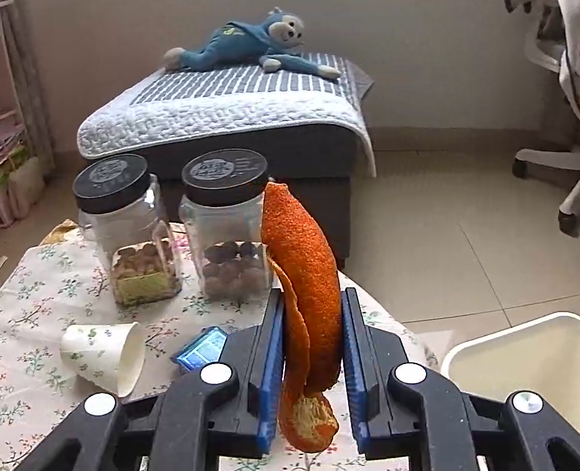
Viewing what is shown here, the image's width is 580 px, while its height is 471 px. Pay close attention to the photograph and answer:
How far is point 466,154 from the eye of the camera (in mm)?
1258

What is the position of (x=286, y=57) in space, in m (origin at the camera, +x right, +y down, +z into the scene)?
(-0.012, -0.399, 0.792)

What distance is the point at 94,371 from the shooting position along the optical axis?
0.33m

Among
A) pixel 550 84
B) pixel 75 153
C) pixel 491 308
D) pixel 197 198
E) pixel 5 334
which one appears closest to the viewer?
pixel 197 198

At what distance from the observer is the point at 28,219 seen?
1102 millimetres

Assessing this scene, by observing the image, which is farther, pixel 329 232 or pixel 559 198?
pixel 559 198

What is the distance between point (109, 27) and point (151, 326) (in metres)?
1.09

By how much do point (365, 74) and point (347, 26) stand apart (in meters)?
0.18

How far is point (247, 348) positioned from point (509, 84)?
4.683 ft

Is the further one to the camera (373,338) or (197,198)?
(197,198)

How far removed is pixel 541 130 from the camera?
3.964ft

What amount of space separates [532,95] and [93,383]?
1534mm

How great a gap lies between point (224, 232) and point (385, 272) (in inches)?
21.33

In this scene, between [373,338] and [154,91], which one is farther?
[154,91]

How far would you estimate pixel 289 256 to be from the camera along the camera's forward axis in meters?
0.11

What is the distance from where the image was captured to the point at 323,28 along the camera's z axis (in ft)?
3.47

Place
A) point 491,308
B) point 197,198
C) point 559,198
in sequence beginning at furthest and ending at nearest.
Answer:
point 559,198 > point 491,308 > point 197,198

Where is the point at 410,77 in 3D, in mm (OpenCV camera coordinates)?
(399, -522, 1146)

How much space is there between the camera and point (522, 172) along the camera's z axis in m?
1.11

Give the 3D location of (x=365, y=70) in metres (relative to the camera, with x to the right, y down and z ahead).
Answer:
(0.240, -0.533, 1.139)

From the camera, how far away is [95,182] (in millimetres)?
376

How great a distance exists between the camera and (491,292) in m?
0.76

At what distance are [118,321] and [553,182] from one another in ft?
4.32
